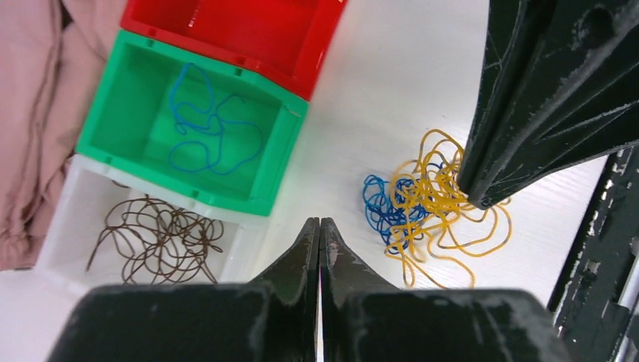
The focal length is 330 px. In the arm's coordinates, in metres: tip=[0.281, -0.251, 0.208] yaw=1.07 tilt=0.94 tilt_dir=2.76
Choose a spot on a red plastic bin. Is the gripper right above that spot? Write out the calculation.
Red plastic bin: at (264, 35)
Spot straight below the gripper: (351, 208)
Gap right in the picture: about -0.092 m
Gap up in the picture: about 0.189 m
Picture right, in the arm's axes = (cos(yaw), sin(yaw)) = (cos(1.07), sin(1.07)) = (0.480, 0.877)
Picture up, in the arm's axes = (-sin(yaw), cos(yaw)) = (-0.877, 0.480)
Move = gap right * picture right + gap up * picture up = -0.092 * (0.480, 0.877) + 0.189 * (-0.877, 0.480) = (-0.210, 0.010) m
Goal = tip + move = (0.281, -0.251) + (-0.210, 0.010) = (0.071, -0.241) m
Length of the move = sqrt((-0.210)^2 + 0.010^2) = 0.210 m
Lined up (within 0.02 m)? 0.210 >= 0.02, so no
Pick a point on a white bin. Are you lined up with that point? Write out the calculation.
White bin: at (92, 194)
Spot straight below the gripper: (351, 208)
Gap right in the picture: about -0.249 m
Gap up in the picture: about 0.015 m
Picture right, in the arm's axes = (cos(yaw), sin(yaw)) = (cos(1.07), sin(1.07)) = (0.480, 0.877)
Picture up, in the arm's axes = (-sin(yaw), cos(yaw)) = (-0.877, 0.480)
Move = gap right * picture right + gap up * picture up = -0.249 * (0.480, 0.877) + 0.015 * (-0.877, 0.480) = (-0.133, -0.211) m
Goal = tip + move = (0.281, -0.251) + (-0.133, -0.211) = (0.148, -0.462) m
Length of the move = sqrt((-0.133)^2 + (-0.211)^2) = 0.249 m
Lined up (within 0.02 m)? 0.249 >= 0.02, so no
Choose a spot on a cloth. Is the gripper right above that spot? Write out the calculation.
Cloth: at (54, 58)
Spot straight below the gripper: (351, 208)
Gap right in the picture: about -0.288 m
Gap up in the picture: about 0.150 m
Picture right, in the arm's axes = (cos(yaw), sin(yaw)) = (cos(1.07), sin(1.07)) = (0.480, 0.877)
Picture up, in the arm's axes = (-sin(yaw), cos(yaw)) = (-0.877, 0.480)
Move = gap right * picture right + gap up * picture up = -0.288 * (0.480, 0.877) + 0.150 * (-0.877, 0.480) = (-0.270, -0.181) m
Goal = tip + move = (0.281, -0.251) + (-0.270, -0.181) = (0.011, -0.432) m
Length of the move = sqrt((-0.270)^2 + (-0.181)^2) = 0.325 m
Lined up (within 0.02 m)? 0.325 >= 0.02, so no
